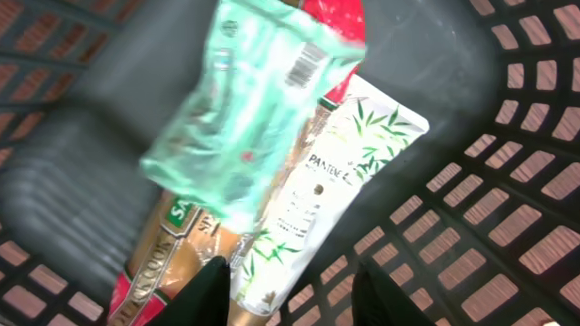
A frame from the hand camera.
* **nearest pick (the point at 564,10, the point at 166,70):** the point at 564,10
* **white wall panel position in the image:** no white wall panel in view
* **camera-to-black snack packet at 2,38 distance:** no black snack packet in view
* **white Pantene sachet position in the image:** 335,179
* **pixel of the blurred translucent green pouch:** 250,98
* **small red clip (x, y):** not visible
